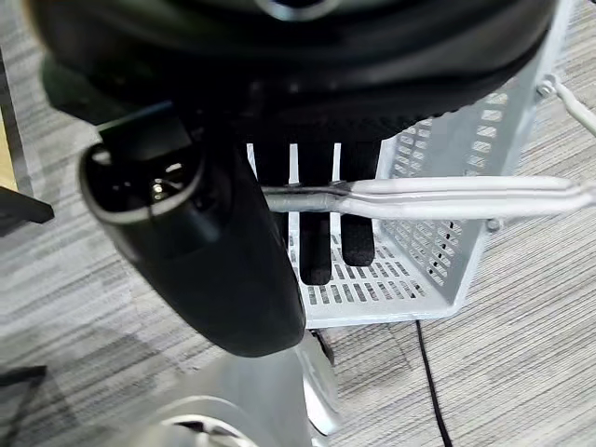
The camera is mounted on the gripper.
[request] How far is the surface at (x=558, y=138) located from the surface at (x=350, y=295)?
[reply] About 725 mm.
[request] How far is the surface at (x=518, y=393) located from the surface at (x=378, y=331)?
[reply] About 299 mm.
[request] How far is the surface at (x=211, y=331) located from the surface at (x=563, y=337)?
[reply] About 805 mm.
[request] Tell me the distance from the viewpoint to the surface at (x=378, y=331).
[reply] About 623 mm.
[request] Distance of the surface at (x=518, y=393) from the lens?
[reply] About 571 mm.
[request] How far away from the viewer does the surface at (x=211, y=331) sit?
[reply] About 71 mm.
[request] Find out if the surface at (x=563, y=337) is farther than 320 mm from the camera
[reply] Yes.
